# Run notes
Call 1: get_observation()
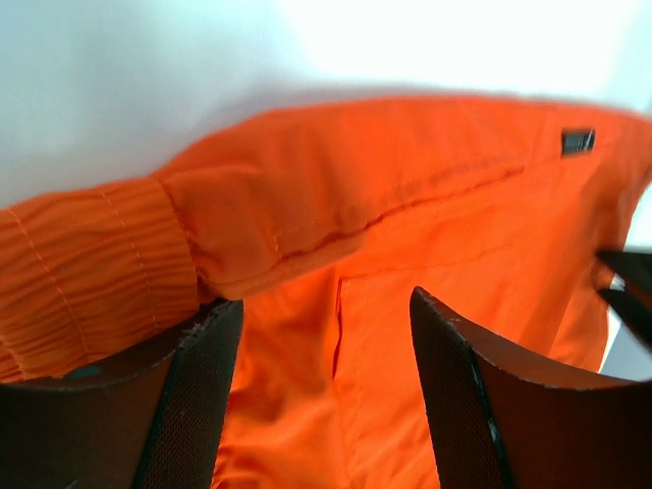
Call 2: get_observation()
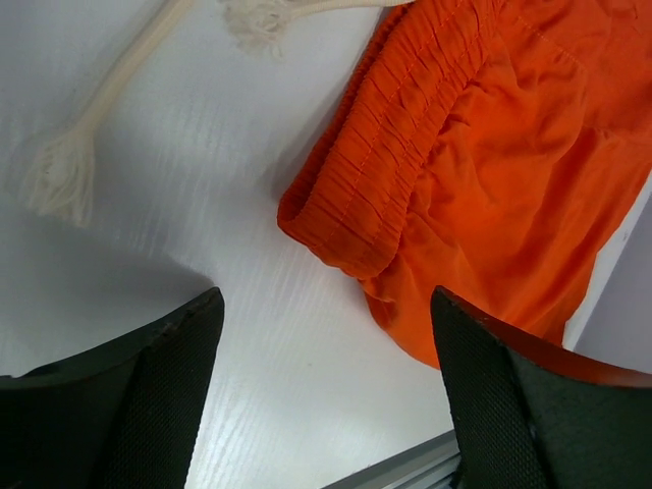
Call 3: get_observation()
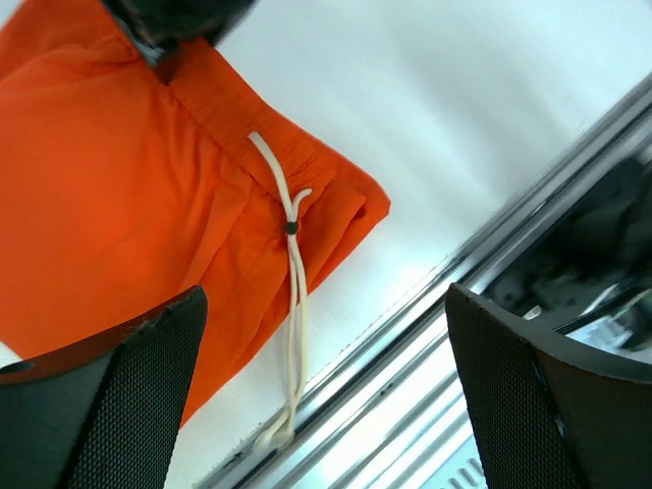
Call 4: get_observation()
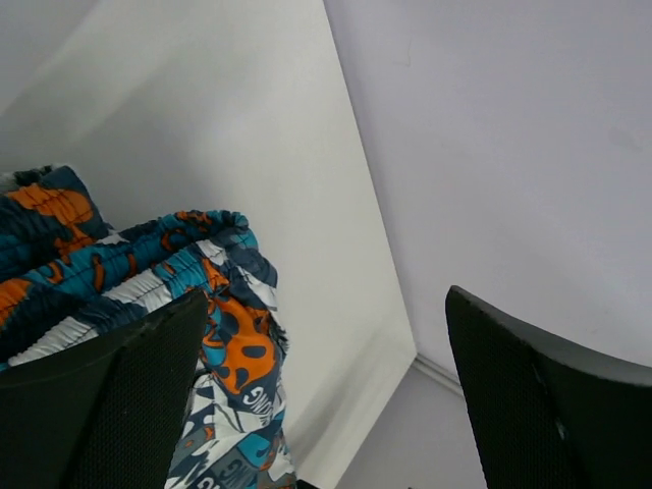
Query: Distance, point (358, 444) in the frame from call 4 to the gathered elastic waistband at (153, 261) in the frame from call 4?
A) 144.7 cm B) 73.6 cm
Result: B) 73.6 cm
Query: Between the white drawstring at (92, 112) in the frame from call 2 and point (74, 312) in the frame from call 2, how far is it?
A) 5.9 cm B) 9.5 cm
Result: A) 5.9 cm
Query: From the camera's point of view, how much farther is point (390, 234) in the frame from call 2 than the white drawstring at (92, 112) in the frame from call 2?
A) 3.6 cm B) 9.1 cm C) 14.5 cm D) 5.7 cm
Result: D) 5.7 cm
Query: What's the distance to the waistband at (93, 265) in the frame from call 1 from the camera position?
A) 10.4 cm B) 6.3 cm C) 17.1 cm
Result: A) 10.4 cm
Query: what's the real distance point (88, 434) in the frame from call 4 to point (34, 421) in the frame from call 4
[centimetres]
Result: 1.6 cm
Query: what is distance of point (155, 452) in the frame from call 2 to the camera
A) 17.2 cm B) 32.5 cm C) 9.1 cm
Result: C) 9.1 cm
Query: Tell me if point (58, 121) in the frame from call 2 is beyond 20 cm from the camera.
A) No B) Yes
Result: A) No
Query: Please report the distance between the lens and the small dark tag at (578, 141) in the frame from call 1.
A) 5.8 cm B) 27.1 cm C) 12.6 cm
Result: B) 27.1 cm
